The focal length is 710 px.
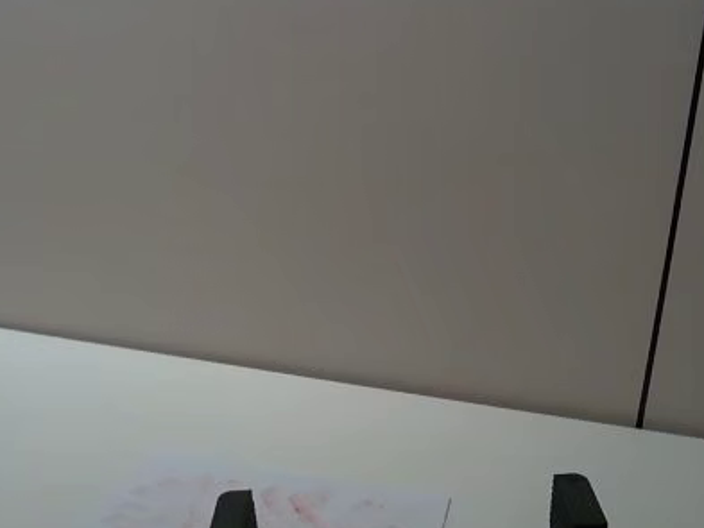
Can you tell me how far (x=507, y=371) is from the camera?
0.545m

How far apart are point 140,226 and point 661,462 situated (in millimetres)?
449

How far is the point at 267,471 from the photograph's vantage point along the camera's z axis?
1.537 ft

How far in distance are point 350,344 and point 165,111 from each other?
0.763 ft

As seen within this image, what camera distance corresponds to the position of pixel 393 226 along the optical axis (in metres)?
0.535

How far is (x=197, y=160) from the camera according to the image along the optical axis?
56.7 cm

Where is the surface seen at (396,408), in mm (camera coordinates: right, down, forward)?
(35, 114, 544)

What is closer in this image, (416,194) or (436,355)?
(416,194)

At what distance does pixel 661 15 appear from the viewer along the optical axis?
436 mm

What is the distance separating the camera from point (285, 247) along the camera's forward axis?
1.865 feet

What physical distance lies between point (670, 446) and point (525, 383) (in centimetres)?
11.5

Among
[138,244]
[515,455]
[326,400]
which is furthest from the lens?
[138,244]

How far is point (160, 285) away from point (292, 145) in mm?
180

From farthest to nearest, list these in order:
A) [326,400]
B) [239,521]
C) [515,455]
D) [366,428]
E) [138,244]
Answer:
[138,244], [326,400], [366,428], [515,455], [239,521]

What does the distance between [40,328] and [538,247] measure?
46.5 cm

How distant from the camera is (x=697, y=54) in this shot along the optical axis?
436 millimetres

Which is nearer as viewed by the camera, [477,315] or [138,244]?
[477,315]

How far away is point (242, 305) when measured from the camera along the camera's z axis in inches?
23.56

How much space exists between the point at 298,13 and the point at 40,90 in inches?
9.12

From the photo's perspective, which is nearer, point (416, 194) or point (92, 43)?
point (416, 194)

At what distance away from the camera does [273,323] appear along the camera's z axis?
59.6 centimetres

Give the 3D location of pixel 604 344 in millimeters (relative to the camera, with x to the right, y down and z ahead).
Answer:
(188, 60, 513)

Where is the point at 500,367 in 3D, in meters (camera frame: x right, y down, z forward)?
(0.117, 0.082, 0.546)
